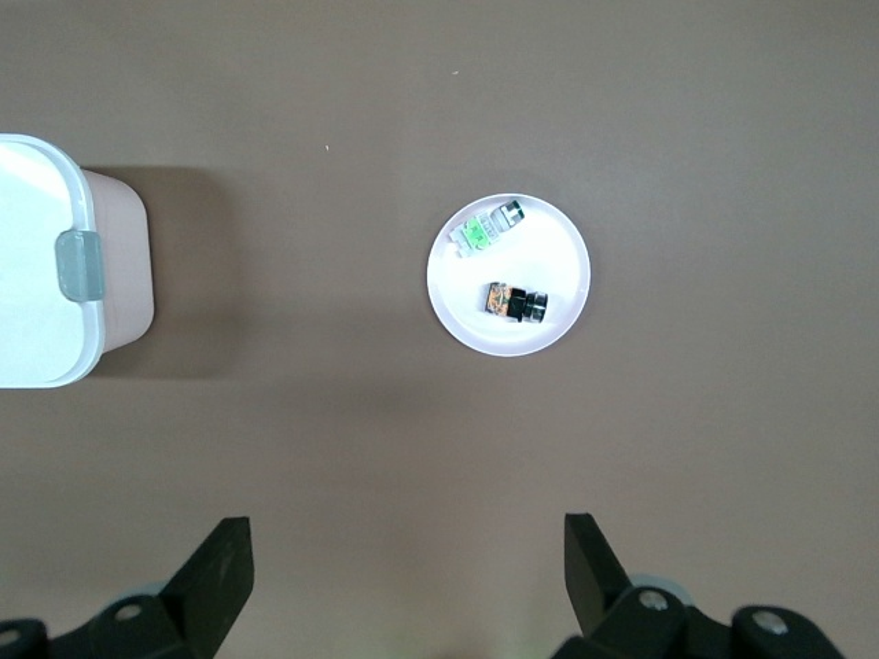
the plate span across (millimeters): 185
